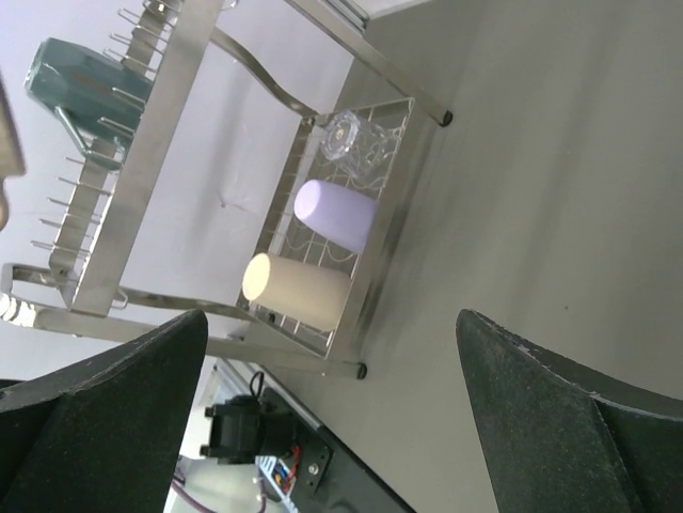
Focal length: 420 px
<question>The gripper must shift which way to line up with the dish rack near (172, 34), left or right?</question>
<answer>left</answer>
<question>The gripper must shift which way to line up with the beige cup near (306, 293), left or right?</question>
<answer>left</answer>
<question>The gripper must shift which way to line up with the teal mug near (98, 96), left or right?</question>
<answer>left</answer>
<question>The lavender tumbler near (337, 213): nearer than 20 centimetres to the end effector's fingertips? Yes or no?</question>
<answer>no</answer>
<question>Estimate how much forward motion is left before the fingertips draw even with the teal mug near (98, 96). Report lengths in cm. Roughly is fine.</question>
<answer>29 centimetres</answer>
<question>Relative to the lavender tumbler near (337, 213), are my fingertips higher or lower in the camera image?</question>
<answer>lower</answer>
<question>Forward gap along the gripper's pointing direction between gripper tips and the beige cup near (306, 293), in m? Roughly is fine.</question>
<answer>0.22 metres</answer>
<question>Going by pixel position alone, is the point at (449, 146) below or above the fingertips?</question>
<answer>above</answer>
